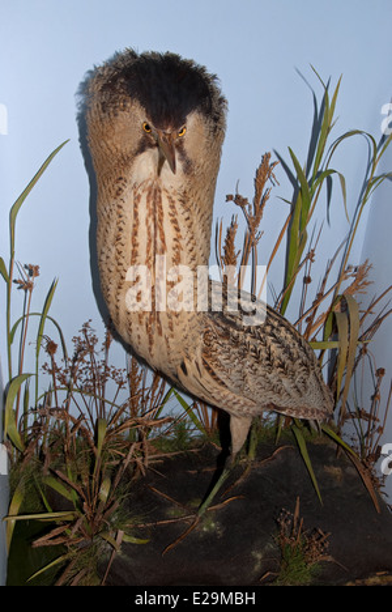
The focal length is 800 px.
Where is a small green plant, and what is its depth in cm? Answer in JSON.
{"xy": [299, 549], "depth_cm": 91.9}
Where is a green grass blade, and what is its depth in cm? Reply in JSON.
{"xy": [25, 195], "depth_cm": 89.6}
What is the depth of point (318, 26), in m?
0.966
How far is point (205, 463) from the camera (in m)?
1.077
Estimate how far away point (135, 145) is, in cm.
74.9
